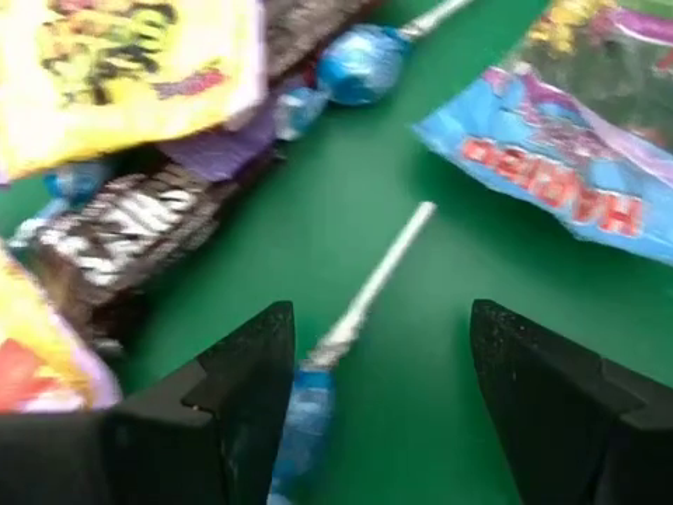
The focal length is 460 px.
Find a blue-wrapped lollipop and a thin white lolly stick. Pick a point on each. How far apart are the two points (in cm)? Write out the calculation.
Blue-wrapped lollipop: pixel (362, 61), depth ≈ 12.0 cm
Thin white lolly stick: pixel (334, 344), depth ≈ 11.9 cm
Difference across the image ≈ 7.4 cm
Depth difference = 12.0 - 11.9 = 0.1 cm
Distance = √(difference across the image² + depth difference²) = √(7.4² + 0.1²) = 7.4 cm
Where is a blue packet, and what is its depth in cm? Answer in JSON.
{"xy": [512, 131], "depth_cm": 11.9}
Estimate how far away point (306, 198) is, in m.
0.130
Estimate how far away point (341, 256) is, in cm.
12.5
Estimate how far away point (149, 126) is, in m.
0.109
